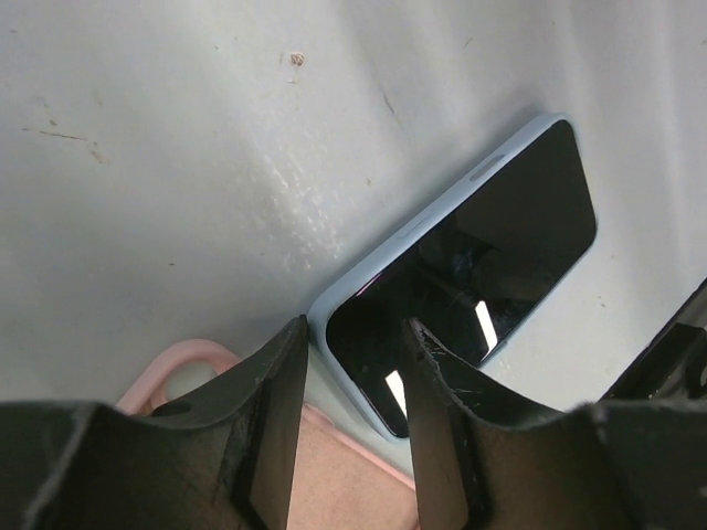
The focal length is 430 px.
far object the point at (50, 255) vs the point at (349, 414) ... the point at (349, 414)
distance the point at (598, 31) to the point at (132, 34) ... 0.205 metres
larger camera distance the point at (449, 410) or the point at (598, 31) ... the point at (598, 31)
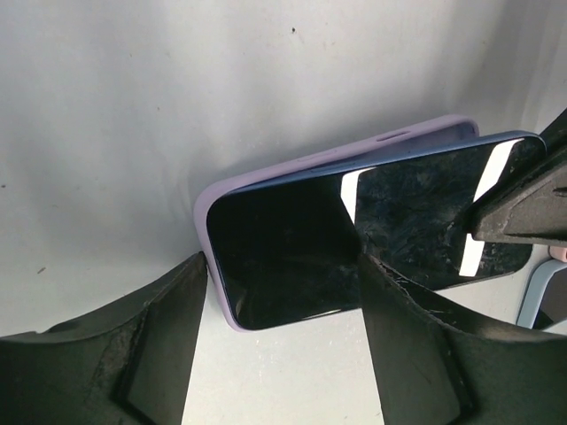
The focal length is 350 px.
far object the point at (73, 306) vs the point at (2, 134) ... the point at (73, 306)
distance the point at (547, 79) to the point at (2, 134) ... 0.279 metres
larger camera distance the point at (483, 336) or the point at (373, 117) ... the point at (373, 117)
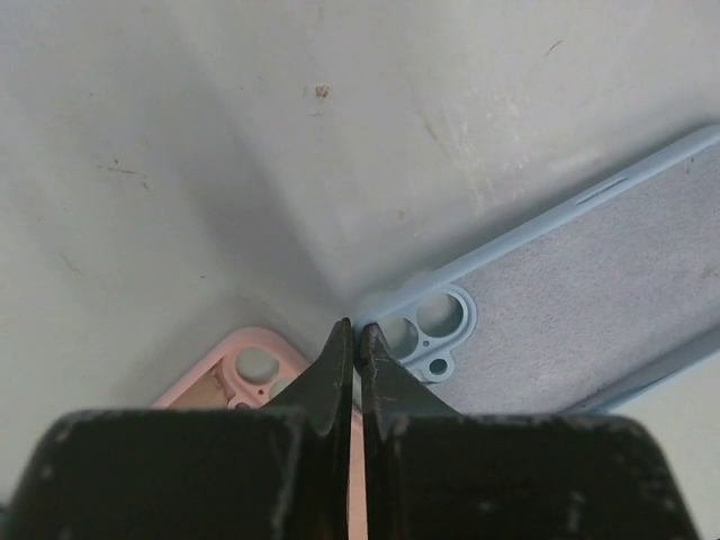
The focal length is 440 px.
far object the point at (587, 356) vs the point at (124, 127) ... the point at (587, 356)
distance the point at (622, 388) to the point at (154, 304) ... 0.179 metres
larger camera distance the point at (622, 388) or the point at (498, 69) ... the point at (622, 388)
